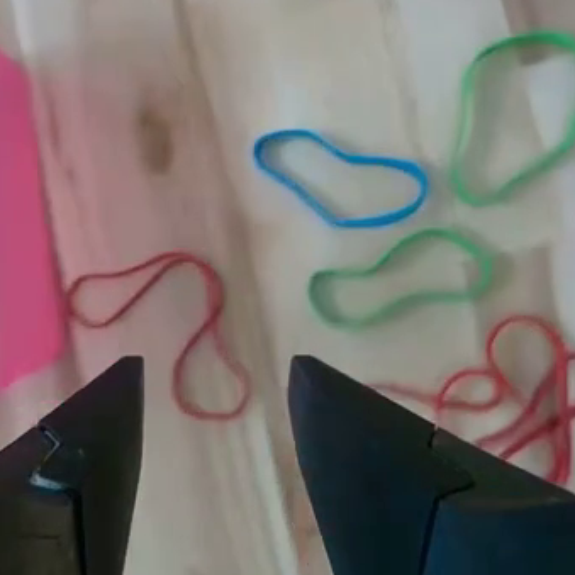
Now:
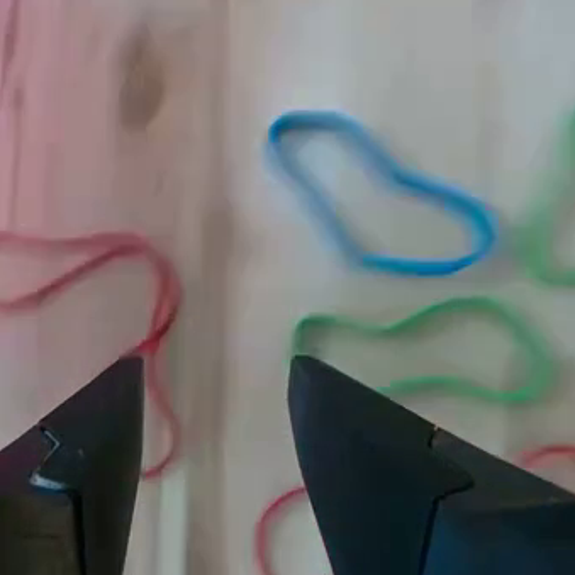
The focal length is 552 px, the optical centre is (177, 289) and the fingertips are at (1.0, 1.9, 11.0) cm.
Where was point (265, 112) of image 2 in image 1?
[246, 139]
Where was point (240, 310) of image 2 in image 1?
[267, 283]
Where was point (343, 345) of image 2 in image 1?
[345, 287]
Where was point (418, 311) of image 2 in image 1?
[389, 249]
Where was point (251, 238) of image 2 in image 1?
[261, 229]
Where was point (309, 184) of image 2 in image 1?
[290, 180]
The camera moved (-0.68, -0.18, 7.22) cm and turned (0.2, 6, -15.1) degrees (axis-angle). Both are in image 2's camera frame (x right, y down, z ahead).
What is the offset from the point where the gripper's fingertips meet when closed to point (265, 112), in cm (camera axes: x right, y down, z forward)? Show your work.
Same point in image 1: (246, 139)
Lens distortion: small
With the camera's turn undone = (246, 139) rotated by (-0.2, -6, 15.1) degrees = (224, 158)
Parallax in y = 158 - 112 = 46 px
Pixels from centre = 158 - 289 = -131 px
Depth = (focal length × move down - pixels from centre × move ahead) / parallax = (552 × (-0.18) - (-131) × 7.22) / 46 = (-99.36 - (-945.82)) / 46 = 846.46 / 46 = 18.4 cm
Right of the camera = (x - centre x) × depth / focal length = (265 - 177) × 18.4 / 552 = 2.9 cm
Down from the camera = (y - centre y) × depth / focal length = (112 - 289) × 18.4 / 552 = -5.9 cm
Offset = (right, down, depth) - fingertips = (2.9, -5.9, 18.4) - (1.0, 1.9, 11.0) = (1.9, -7.8, 7.4) cm
Would the fingertips close on that exact spot? no
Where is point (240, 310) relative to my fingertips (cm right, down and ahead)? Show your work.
Same point in image 1: (267, 283)
Lens distortion: small
With the camera's turn undone = (267, 283) rotated by (-0.2, -6, 15.1) degrees = (207, 301)
Parallax in x = 207 - 240 = -33 px
Pixels from centre = 207 - 177 = 30 px
Depth = (focal length × move right - pixels from centre × move ahead) / parallax = (552 × (-0.68) - 30 × 7.22) / (-33) = (-375.36 - 216.6) / (-33) = -591.96 / (-33) = 17.9 cm
Right of the camera = (x - centre x) × depth / focal length = (240 - 177) × 17.9 / 552 = 2.0 cm
Down from the camera = (y - centre y) × depth / focal length = (310 - 289) × 17.9 / 552 = 0.7 cm
Offset = (right, down, depth) - fingertips = (2.0, 0.7, 17.9) - (1.0, 1.9, 11.0) = (1.0, -1.2, 6.9) cm
Would the fingertips close on that exact spot? no
